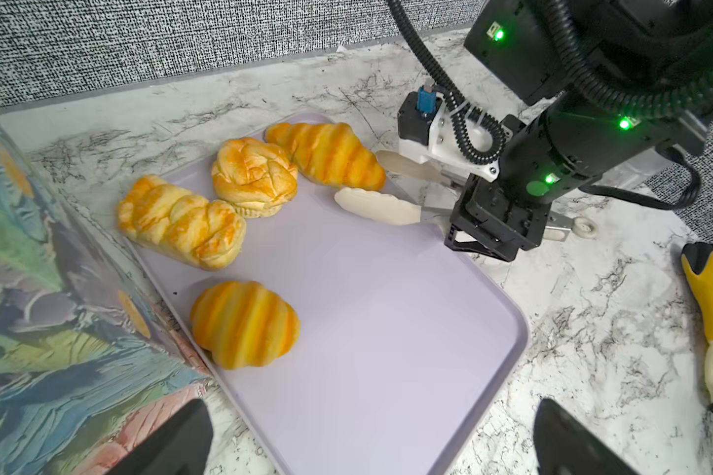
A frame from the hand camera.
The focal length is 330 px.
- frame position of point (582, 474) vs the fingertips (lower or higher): lower
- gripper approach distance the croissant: 0.31 m
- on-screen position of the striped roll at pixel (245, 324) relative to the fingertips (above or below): above
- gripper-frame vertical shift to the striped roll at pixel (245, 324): down 0.09 m
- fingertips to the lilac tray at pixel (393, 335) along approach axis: 0.19 m
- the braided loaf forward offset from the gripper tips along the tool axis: 0.20 m
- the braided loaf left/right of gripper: left
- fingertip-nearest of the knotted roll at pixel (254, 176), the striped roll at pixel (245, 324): the striped roll
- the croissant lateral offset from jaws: left 0.05 m
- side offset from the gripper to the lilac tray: right 0.03 m
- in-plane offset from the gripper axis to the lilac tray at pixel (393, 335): right 0.03 m and down 0.15 m
